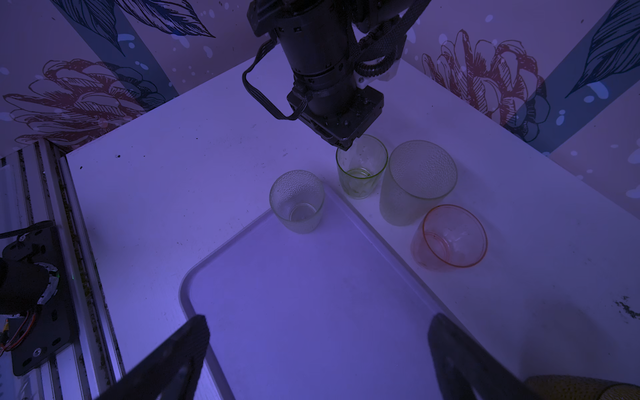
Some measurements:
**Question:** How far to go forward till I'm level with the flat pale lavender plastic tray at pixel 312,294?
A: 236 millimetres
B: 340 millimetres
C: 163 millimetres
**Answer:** C

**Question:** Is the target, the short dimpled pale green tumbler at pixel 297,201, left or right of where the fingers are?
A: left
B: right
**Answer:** A

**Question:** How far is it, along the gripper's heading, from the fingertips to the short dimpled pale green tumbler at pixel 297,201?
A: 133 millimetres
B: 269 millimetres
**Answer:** B

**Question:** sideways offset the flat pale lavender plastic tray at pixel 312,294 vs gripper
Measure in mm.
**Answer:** left by 7 millimetres

